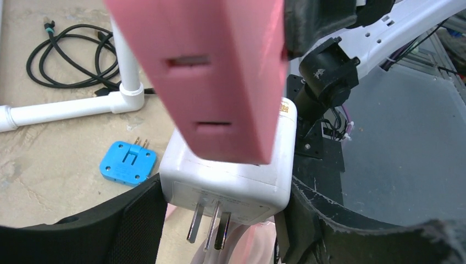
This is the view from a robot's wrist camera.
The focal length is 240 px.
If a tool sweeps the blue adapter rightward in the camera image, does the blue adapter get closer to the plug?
Yes
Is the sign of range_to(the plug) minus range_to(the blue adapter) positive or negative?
Negative
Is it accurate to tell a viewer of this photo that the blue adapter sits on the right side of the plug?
No
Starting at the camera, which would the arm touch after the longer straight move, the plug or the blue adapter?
The blue adapter
